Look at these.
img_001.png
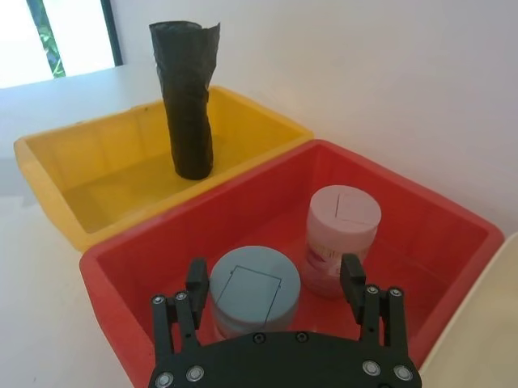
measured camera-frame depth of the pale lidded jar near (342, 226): 21.0 centimeters
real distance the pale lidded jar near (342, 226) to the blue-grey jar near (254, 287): 7.6 centimeters
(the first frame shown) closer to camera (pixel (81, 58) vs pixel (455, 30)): Pixel (455, 30)
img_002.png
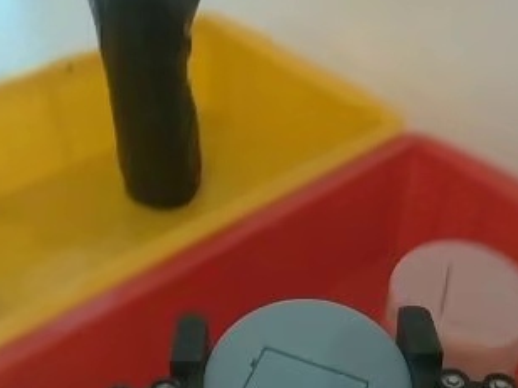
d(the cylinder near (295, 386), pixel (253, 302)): 14.5 centimeters
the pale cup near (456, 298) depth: 22.5 centimeters
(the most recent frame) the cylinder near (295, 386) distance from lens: 15.0 centimeters
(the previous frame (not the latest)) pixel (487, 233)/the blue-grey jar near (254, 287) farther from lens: Pixel (487, 233)
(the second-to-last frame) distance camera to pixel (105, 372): 20.9 centimeters
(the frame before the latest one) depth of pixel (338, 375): 9.7 centimeters
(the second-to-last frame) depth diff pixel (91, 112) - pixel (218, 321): 33.1 centimeters
